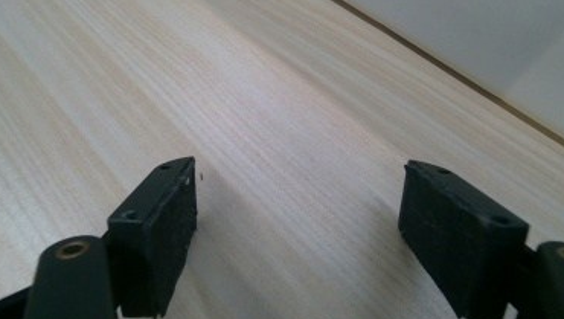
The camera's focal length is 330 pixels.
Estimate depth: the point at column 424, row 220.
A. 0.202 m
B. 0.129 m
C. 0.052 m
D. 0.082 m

D.

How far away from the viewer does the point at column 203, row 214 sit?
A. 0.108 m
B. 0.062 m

A.

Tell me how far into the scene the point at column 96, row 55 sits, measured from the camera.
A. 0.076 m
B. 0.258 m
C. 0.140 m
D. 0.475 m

C.

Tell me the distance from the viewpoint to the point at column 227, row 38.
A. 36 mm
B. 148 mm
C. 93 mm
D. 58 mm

B.

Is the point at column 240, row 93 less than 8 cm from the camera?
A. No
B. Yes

A.

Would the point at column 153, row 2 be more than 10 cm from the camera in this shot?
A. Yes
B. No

A.

